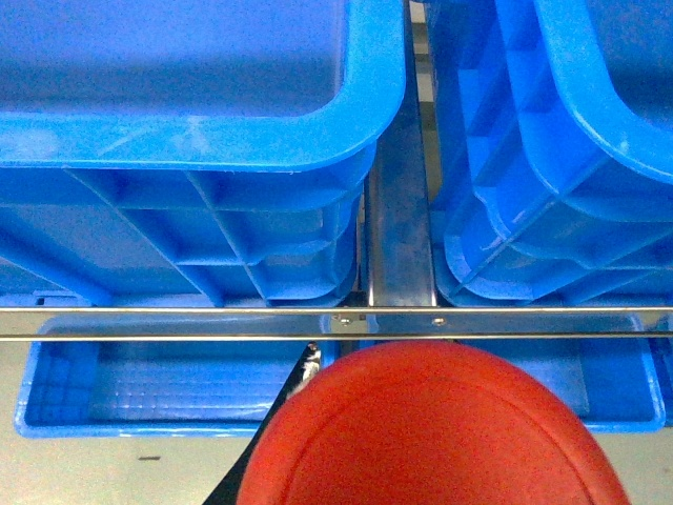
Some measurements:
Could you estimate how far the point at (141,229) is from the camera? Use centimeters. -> Roughly 12.8 centimeters.
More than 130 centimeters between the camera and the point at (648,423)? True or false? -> False
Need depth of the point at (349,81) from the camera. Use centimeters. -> Maybe 10.5 centimeters.
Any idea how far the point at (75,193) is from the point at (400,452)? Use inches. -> Straight line: 4.1 inches.
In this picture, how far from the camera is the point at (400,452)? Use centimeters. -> 6.9 centimeters, roughly.
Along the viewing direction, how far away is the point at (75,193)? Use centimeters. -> Approximately 11.3 centimeters.
